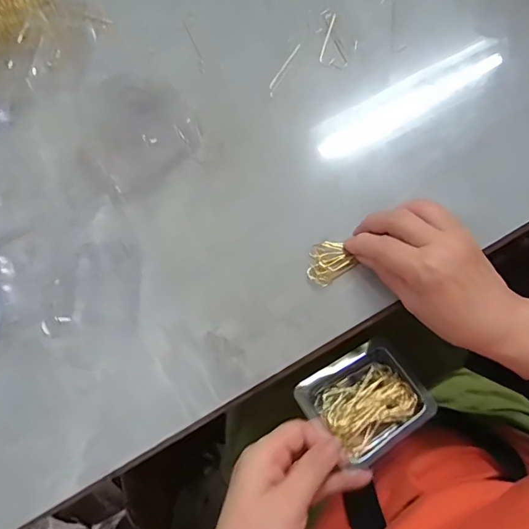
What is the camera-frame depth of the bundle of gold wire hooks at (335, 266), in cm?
37.1
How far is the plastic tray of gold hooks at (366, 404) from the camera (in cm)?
35.7
